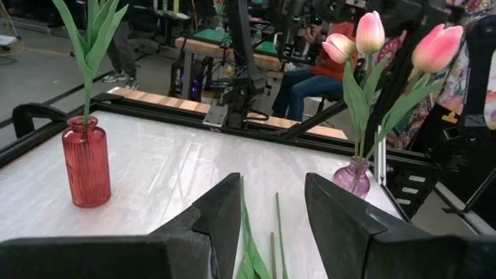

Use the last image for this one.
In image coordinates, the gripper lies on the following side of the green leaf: left.
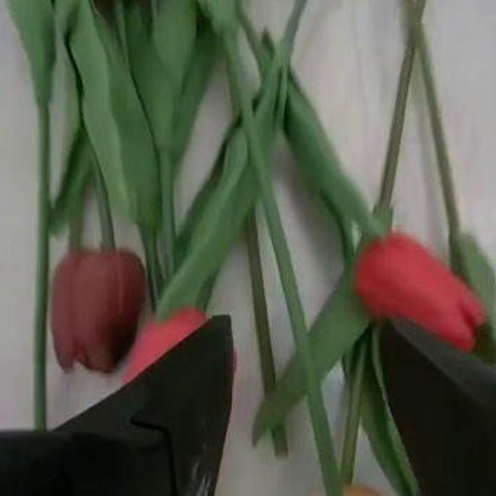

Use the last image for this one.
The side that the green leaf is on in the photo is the left.
